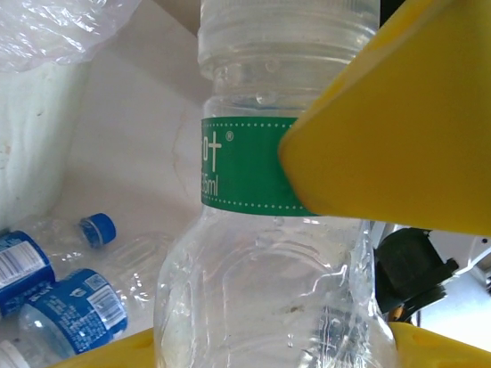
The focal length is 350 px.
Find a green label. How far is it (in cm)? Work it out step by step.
Position in the image: (244, 180)
Opposite edges: (256, 117), (256, 214)
Apparent size = 214 - 117 = 97 px
True size ≈ 2.2 cm
Depth = focal length * true size / apparent size = 350 * 2.2 / 97 = 7.9 cm
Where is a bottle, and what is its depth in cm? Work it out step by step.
Position in the image: (42, 249)
Opposite edges: (19, 222), (57, 279)
Apparent size = sqrt((57 - 19)^2 + (279 - 222)^2) = 69 px
True size ≈ 5.6 cm
Depth = focal length * true size / apparent size = 350 * 5.6 / 69 = 28.4 cm
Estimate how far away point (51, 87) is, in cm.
19.6
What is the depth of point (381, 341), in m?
0.08
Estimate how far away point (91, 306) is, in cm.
25.6
